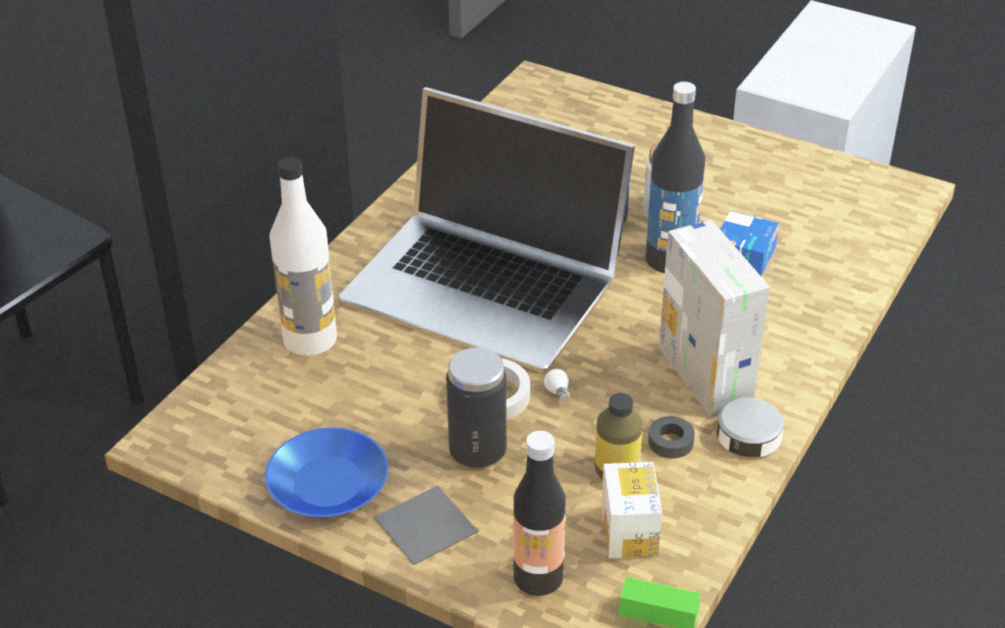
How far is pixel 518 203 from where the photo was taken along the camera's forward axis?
7.444ft

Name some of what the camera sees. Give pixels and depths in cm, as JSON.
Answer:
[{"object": "bulb", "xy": [557, 385], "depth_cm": 204.7}]

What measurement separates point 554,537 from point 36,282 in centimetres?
162.6

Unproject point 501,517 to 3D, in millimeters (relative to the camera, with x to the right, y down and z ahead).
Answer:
(-1, 255, 1900)

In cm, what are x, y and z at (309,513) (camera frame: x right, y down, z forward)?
(-23.9, 24.7, 187.7)

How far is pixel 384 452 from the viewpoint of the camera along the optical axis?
77.00 inches

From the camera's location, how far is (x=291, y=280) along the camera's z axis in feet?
6.72

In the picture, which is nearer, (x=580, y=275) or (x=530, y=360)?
(x=530, y=360)

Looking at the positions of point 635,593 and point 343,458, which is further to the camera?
point 343,458

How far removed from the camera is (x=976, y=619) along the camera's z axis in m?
2.93

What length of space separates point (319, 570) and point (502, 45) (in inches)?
81.67

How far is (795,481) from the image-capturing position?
320.7cm

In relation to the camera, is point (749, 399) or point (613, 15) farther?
point (613, 15)

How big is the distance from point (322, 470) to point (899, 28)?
77.71 inches

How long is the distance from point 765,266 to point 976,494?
117.5cm

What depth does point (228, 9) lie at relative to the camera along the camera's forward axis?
291.2cm

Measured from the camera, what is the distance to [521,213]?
2273 mm

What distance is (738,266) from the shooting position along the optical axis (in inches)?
76.71
